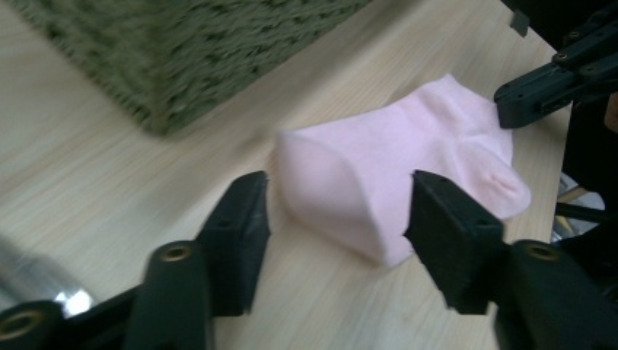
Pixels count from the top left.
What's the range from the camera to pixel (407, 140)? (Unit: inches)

7.2

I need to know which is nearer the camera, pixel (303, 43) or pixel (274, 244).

pixel (274, 244)

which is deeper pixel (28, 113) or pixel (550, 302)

pixel (28, 113)

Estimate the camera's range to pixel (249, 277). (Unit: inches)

3.1

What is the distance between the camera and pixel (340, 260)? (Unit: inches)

5.6

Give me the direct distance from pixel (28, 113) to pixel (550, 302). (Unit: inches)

6.5

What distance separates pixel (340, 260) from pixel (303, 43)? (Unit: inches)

4.8

